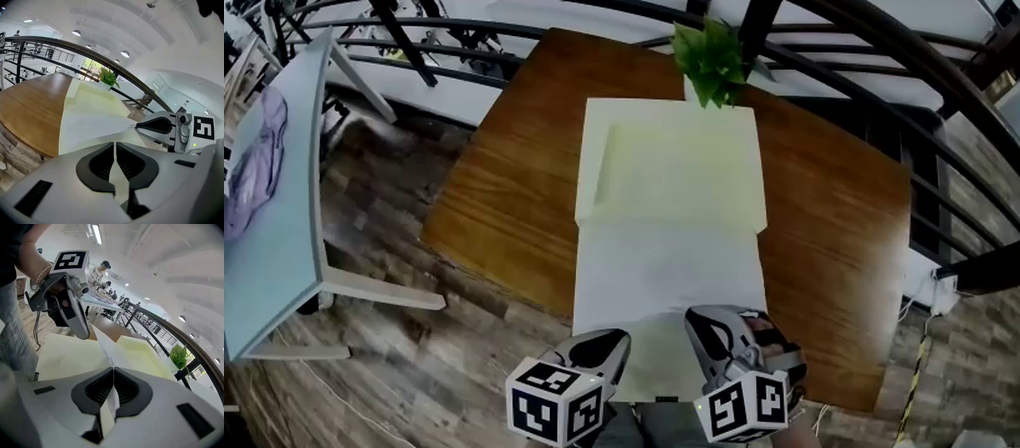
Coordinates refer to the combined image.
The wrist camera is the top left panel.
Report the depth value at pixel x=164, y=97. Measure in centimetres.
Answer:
Around 333.3 centimetres.
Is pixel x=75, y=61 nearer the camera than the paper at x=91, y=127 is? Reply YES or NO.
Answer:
NO.
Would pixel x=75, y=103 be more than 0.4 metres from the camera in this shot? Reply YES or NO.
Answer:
NO.
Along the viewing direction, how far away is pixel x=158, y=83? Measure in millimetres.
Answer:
Around 3045 millimetres.
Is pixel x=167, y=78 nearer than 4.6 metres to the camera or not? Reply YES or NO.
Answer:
YES.
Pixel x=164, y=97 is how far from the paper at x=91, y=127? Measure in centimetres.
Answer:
Around 462.9 centimetres.
